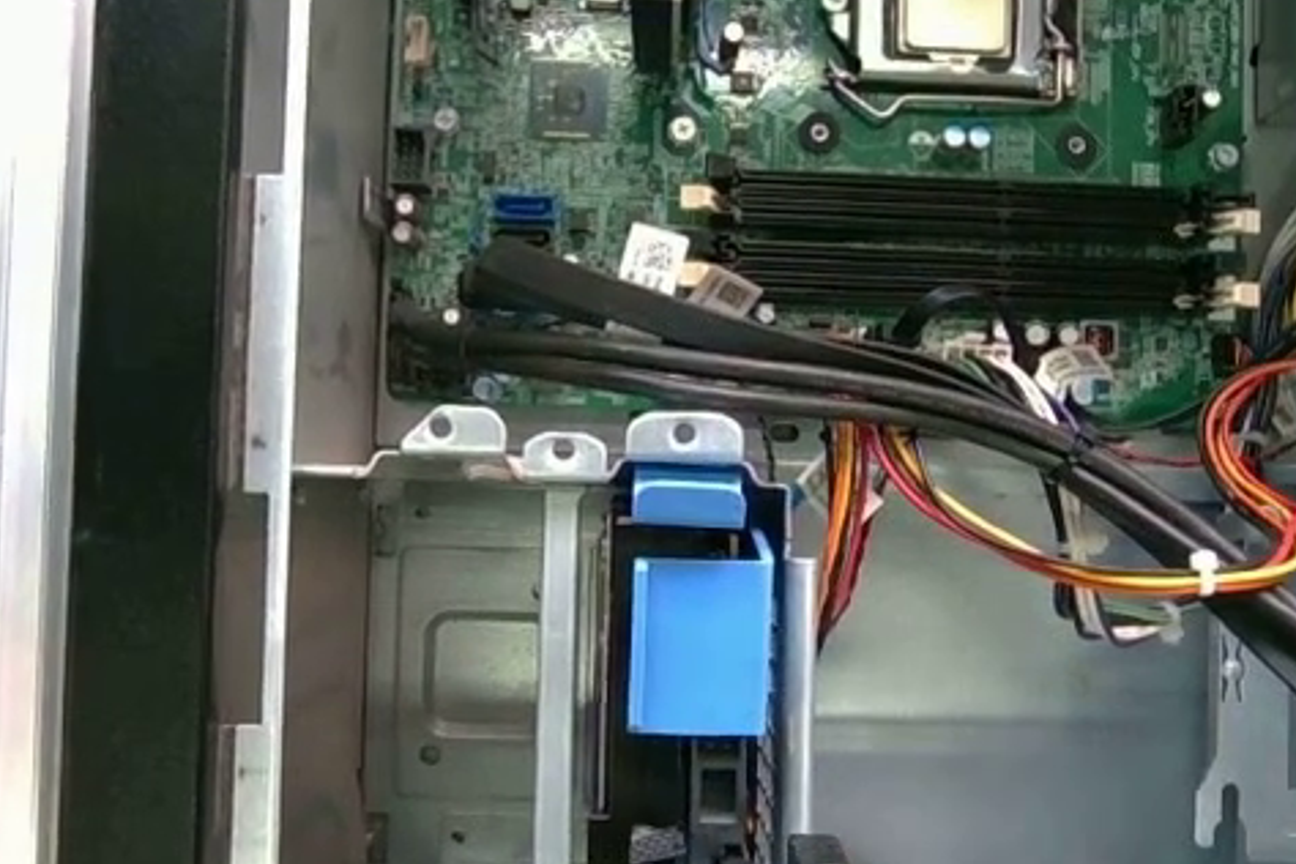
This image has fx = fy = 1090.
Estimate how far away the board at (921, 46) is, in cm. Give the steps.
Real size ≈ 23.5 cm
Endpoints: (436, 46), (1245, 46)
Size in pixels = 1245 - 436 = 809 px
Distance = focal length · real size / size in pixels = 1090 · 23.5 / 809 = 31.7 cm
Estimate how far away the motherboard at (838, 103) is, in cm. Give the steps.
Real size ≈ 24.5 cm
Endpoints: (395, 103), (1242, 103)
Size in pixels = 1242 - 395 = 847 px
Distance = focal length · real size / size in pixels = 1090 · 24.5 / 847 = 31.5 cm
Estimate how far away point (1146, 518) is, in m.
0.24
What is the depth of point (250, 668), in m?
0.15
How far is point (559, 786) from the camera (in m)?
0.16
